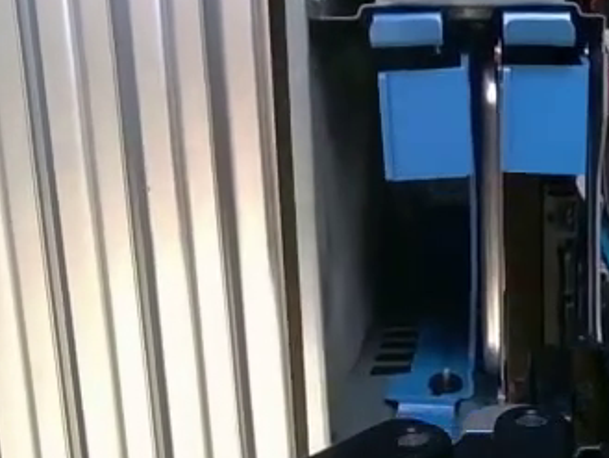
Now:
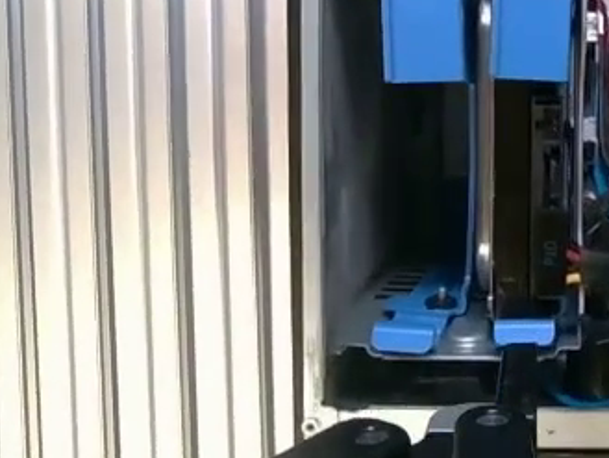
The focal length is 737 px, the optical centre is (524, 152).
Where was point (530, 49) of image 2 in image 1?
[543, 139]
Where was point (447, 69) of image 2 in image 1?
[452, 165]
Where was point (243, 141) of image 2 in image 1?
[206, 173]
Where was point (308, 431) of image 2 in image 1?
out of view
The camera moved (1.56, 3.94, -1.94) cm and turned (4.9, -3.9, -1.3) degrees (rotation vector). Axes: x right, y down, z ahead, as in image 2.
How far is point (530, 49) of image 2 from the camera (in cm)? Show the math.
Same point in image 1: (543, 139)
Lens distortion: small
Corrected for the turn = (543, 139) rotated by (-4.9, 3.9, 1.3) degrees = (593, 203)
Parallax in y = 203 − 49 = 154 px
Pixels from centre = 203 − 152 = 51 px
Depth = (focal length × move down − pixels from centre × move ahead) / parallax = (737 × 3.94 − 51 × (-1.94)) / 154 = (2903.78 − (-98.94)) / 154 = 3002.72 / 154 = 19.5 cm
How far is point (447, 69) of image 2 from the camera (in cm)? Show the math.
Same point in image 1: (452, 165)
Lens distortion: small
Corrected for the turn = (452, 165) rotated by (-4.9, 3.9, 1.3) degrees = (501, 227)
Parallax in y = 227 − 69 = 158 px
Pixels from centre = 227 − 152 = 75 px
Depth = (focal length × move down − pixels from centre × move ahead) / parallax = (737 × 3.94 − 75 × (-1.94)) / 158 = (2903.78 − (-145.5)) / 158 = 3049.28 / 158 = 19.3 cm
